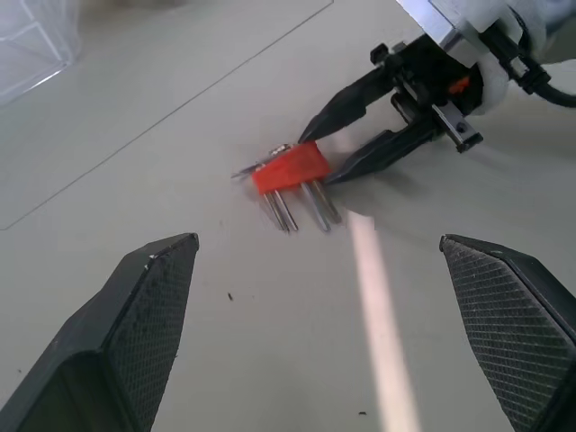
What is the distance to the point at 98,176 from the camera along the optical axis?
0.256m

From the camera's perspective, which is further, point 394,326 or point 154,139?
point 154,139

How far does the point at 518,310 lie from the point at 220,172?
8.13 inches

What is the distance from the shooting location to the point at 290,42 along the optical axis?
0.346 metres

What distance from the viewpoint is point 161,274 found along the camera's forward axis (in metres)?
0.076

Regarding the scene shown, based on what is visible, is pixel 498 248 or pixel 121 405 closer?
pixel 121 405

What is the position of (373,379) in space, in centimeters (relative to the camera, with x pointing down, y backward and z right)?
(7.2, -15.9, 3.9)

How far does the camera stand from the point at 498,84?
0.605 ft

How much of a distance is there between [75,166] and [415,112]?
0.241 meters

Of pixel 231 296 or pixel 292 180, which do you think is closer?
pixel 231 296

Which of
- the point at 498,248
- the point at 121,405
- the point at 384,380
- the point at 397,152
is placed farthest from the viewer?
the point at 397,152

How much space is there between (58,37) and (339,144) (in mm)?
292

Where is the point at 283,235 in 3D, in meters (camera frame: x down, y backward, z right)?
(0.009, -0.213, -0.002)

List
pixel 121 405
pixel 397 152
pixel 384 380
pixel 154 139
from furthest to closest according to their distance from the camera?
1. pixel 154 139
2. pixel 397 152
3. pixel 384 380
4. pixel 121 405

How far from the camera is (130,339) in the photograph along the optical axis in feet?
0.205

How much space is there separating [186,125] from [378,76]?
0.490ft

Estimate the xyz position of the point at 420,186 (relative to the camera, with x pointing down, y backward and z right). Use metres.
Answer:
(-0.021, -0.223, 0.084)

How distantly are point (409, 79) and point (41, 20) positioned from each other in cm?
33.0

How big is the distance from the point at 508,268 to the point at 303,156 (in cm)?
17.6

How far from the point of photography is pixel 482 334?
0.272ft

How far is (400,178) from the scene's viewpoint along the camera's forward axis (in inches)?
9.01

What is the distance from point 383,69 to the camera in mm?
224

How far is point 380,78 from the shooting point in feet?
0.747
